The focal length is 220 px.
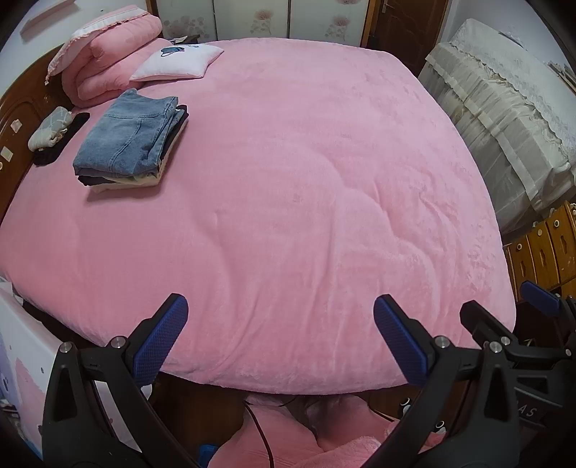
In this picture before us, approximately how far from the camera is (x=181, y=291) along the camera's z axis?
0.434 m

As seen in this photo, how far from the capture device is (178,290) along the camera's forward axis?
0.434m

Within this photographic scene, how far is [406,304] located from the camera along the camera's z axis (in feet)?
1.462

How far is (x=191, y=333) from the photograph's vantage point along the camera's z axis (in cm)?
39.6

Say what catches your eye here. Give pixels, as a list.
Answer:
- bed (306,186)

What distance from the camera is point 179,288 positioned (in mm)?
436

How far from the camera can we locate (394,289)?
0.463m
